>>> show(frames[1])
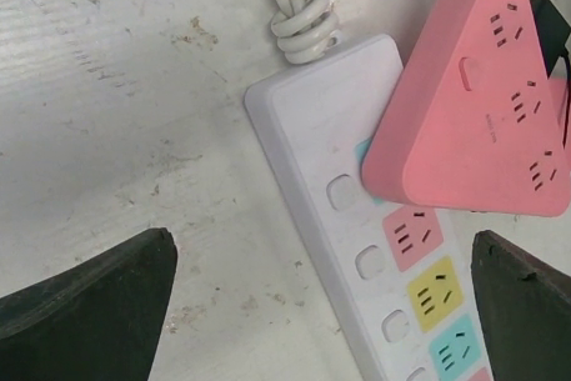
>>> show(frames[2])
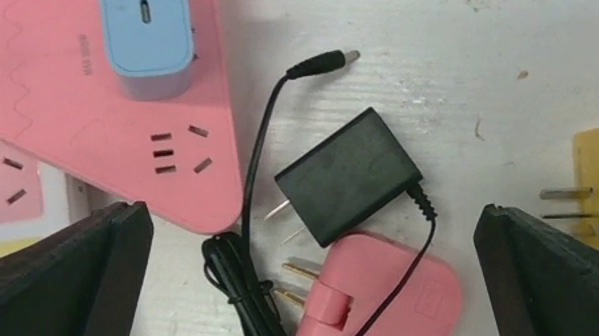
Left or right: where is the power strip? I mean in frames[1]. right
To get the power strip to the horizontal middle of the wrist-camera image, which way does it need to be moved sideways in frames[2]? right
